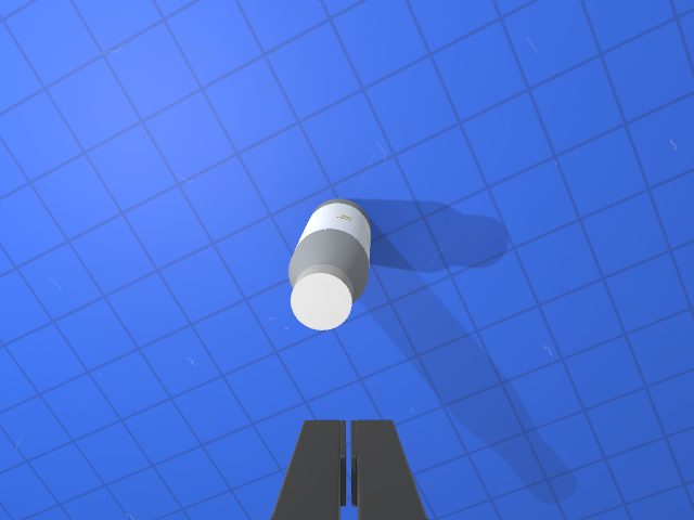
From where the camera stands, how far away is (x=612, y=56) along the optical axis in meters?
0.370

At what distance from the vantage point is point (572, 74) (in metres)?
0.374

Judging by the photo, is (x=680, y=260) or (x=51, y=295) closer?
(x=680, y=260)

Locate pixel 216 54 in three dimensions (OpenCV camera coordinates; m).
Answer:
(-0.086, -0.135, 0.382)

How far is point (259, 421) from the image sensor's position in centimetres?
46.7

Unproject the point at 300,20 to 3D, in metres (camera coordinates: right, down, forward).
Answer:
(-0.030, -0.154, 0.373)

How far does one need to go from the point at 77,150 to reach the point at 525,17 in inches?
12.28

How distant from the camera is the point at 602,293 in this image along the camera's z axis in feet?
1.373

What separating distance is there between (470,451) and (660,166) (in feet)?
0.833

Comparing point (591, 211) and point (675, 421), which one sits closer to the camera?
point (591, 211)

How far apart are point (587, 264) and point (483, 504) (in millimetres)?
217

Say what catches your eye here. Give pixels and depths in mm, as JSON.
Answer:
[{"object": "bottle", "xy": [330, 264], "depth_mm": 295}]

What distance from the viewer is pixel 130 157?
406mm

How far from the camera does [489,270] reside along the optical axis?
418mm

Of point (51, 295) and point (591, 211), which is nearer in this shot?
point (591, 211)

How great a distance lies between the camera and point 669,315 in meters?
0.421

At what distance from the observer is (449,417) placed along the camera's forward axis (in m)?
0.456

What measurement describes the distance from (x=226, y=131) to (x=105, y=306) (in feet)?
0.541
